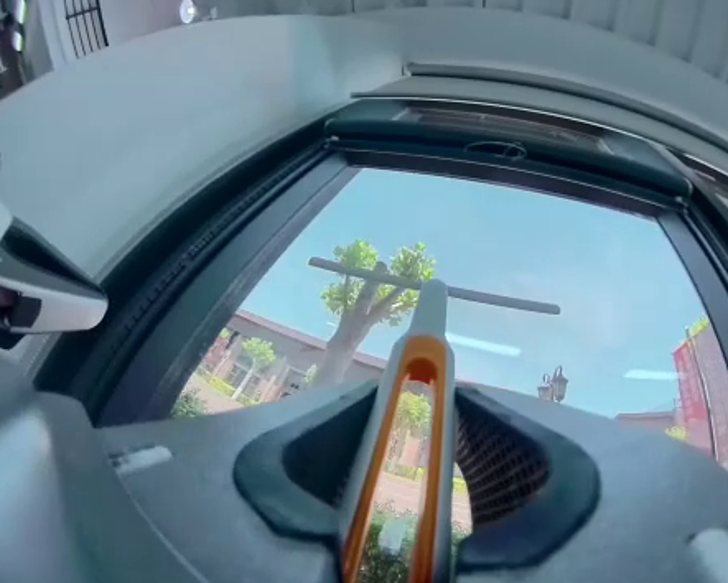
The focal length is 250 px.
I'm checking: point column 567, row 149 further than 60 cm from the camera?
No.
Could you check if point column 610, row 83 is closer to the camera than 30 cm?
No.
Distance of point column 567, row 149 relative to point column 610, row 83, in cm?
Approx. 88.5 cm.
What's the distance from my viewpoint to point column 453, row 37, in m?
Approx. 0.708 m.
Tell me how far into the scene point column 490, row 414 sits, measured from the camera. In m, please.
Approx. 0.068 m.
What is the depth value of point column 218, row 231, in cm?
Approx. 34.8 cm.
